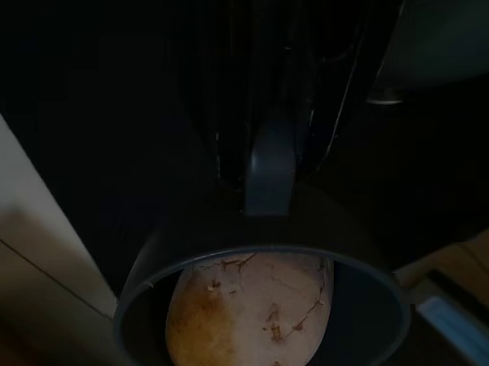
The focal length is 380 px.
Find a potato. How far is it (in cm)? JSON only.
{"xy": [246, 319], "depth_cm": 10.9}
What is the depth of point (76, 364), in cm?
83.2
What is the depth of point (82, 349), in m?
0.82
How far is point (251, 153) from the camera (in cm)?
7.4
